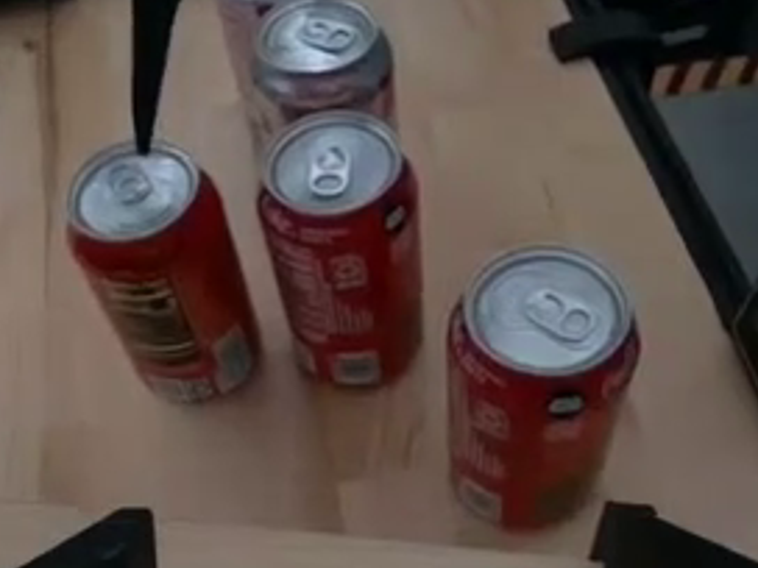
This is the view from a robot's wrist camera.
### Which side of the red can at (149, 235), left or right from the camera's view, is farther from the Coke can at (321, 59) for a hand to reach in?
left

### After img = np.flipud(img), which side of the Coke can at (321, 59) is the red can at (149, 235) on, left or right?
left

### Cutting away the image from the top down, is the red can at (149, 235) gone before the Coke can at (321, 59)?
no

